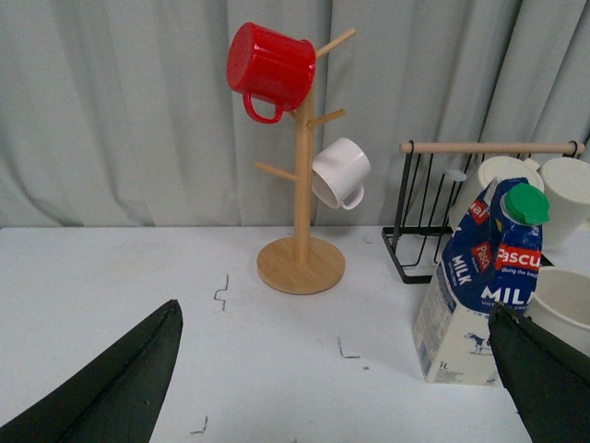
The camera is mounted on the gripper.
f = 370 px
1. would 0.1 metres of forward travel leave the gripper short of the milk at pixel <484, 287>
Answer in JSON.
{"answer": true}
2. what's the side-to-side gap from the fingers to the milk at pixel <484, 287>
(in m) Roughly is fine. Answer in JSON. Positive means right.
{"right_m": 0.14}
